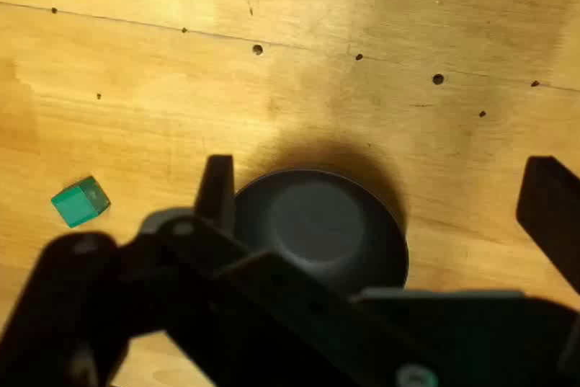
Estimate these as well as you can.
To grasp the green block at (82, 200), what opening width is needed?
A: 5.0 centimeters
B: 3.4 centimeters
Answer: A: 5.0 centimeters
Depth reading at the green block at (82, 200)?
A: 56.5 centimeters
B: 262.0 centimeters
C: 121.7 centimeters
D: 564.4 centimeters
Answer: A: 56.5 centimeters
